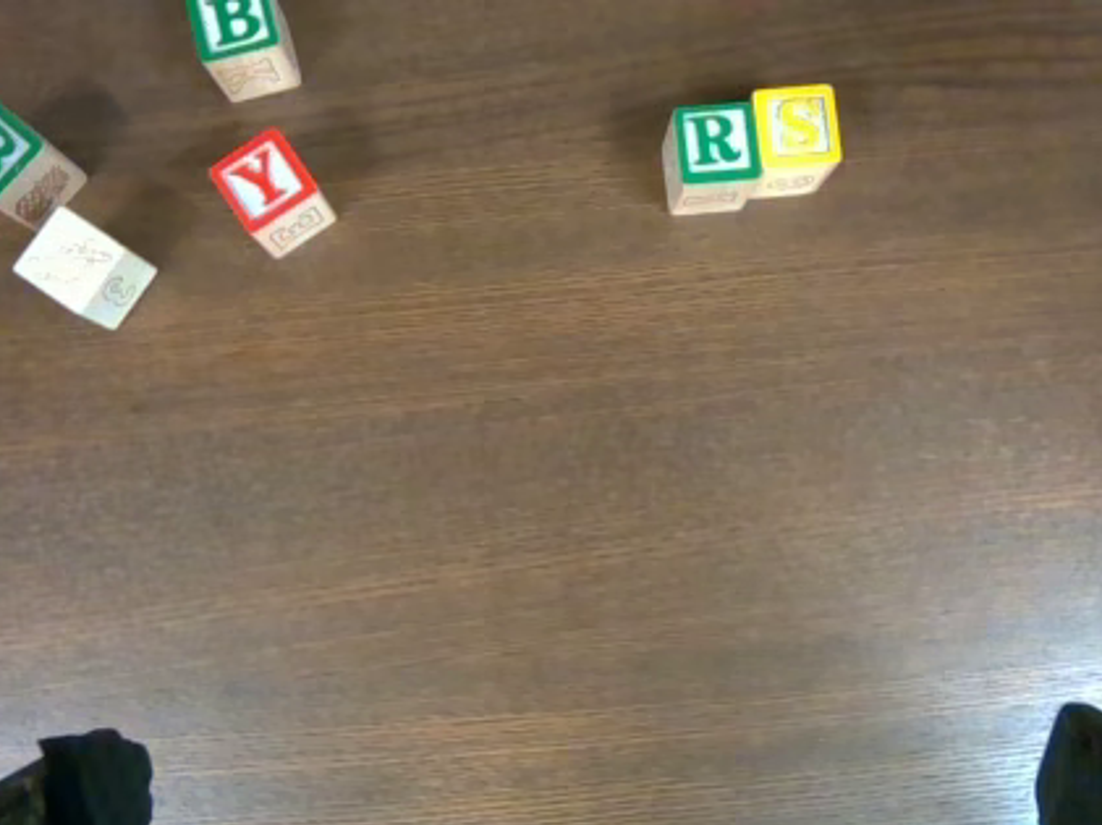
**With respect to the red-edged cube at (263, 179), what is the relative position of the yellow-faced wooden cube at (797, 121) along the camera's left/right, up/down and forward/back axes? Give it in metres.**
right 0.195, up 0.023, forward 0.006

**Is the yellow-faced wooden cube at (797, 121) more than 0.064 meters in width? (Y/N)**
N

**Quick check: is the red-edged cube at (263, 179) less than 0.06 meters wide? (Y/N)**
Y

